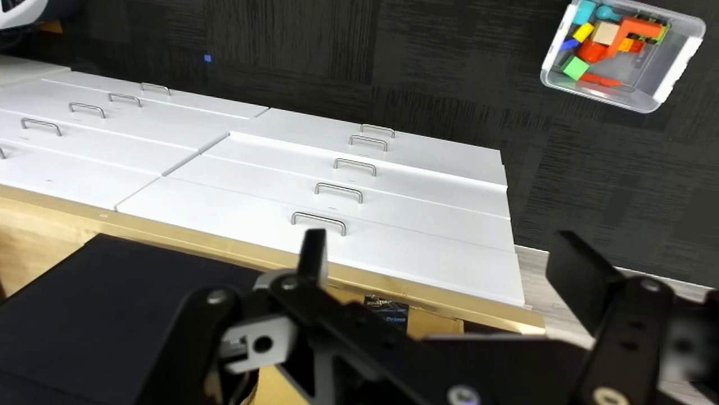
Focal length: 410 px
Say whether the dark carpeted floor at column 449, row 61 is located less than 90 centimeters from the camera that shot this.
No.
Say whether the point at column 244, row 216 is located less than 40 centimeters from the camera that shot this.
No.
Say whether the point at column 265, row 37 is located less than 250 centimeters from the camera that shot this.
Yes.
Say whether the point at column 381, row 77 is located less than 60 centimeters from the camera that shot this.
No.
Say whether the point at column 532, row 264 is located less than 300 centimeters from the camera that shot this.
Yes.
